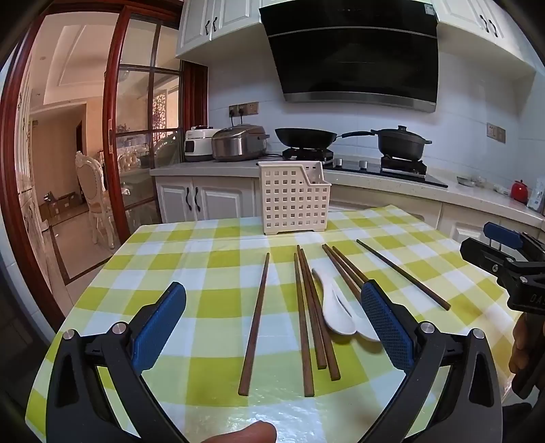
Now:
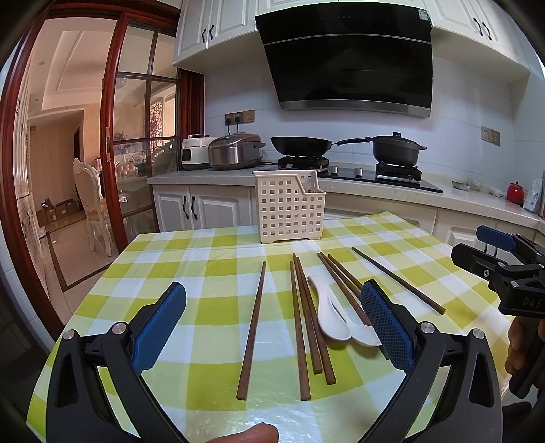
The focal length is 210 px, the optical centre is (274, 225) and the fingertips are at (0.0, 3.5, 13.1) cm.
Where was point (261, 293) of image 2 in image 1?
[264, 285]
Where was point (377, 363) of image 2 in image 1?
[382, 358]
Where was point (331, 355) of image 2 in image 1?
[336, 350]
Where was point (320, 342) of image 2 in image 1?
[324, 337]
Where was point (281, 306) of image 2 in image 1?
[284, 299]
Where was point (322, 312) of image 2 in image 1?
[326, 305]
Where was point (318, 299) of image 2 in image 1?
[323, 292]
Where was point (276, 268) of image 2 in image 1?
[280, 259]
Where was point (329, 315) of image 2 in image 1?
[334, 308]
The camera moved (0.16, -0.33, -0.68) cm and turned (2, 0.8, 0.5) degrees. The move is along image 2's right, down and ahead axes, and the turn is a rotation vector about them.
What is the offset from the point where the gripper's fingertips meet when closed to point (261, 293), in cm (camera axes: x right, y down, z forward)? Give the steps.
Same point in image 1: (264, 285)
Lens distortion: small
With the camera's turn undone = (264, 285) rotated by (-2, -0.8, -0.5) degrees = (261, 293)
Shift in x = 261 − 261 = 0 px, too small to triangulate
Depth by eye ≈ 29.1 cm
Right of the camera ≈ -1.9 cm
Down from the camera ≈ 9.8 cm
Offset = (right, down, depth) − fingertips = (-1.9, 9.8, 29.1) − (0.0, 3.5, 13.1) = (-1.9, 6.3, 16.0) cm
Would the fingertips close on that exact spot? no
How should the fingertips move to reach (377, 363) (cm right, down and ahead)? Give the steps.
Same point in image 1: (382, 358)
Lens distortion: too large to triangulate
Depth by eye ≈ 16.5 cm
Right of the camera ≈ 10.9 cm
Down from the camera ≈ 14.4 cm
Offset = (right, down, depth) − fingertips = (10.9, 14.4, 16.5) − (0.0, 3.5, 13.1) = (10.9, 10.9, 3.4) cm
Would the fingertips close on that exact spot? no
